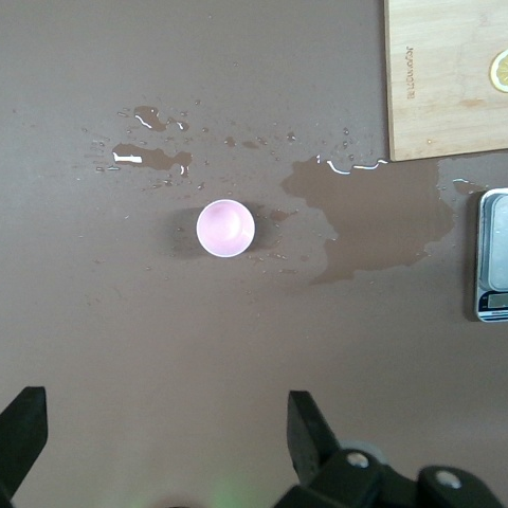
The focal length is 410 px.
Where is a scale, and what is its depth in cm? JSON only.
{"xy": [502, 301], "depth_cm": 61.8}
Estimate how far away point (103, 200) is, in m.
0.62
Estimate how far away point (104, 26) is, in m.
0.58
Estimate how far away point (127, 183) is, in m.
0.62
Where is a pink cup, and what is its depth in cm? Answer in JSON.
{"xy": [224, 228], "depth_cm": 57.3}
